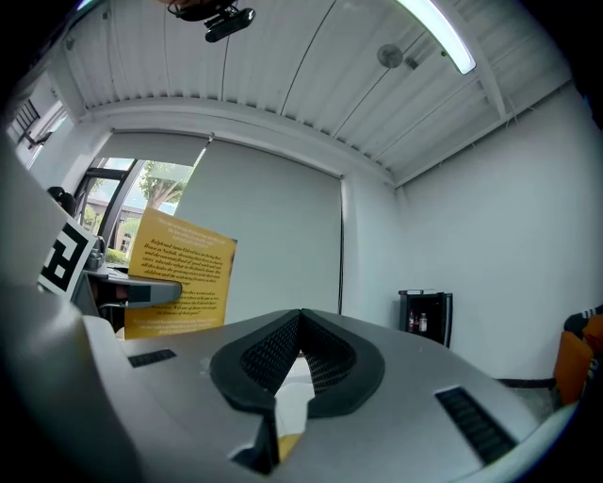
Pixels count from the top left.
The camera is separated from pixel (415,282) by 5.2 feet.
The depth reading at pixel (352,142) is 5.5 feet.
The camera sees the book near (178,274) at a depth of 0.5 feet.
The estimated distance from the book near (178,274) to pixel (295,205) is 4.7 feet.
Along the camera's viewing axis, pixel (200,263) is 0.6 feet out.
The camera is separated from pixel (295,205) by 5.0 feet.
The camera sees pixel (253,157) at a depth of 4.8 feet.
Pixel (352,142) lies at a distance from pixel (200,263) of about 7.3 feet.
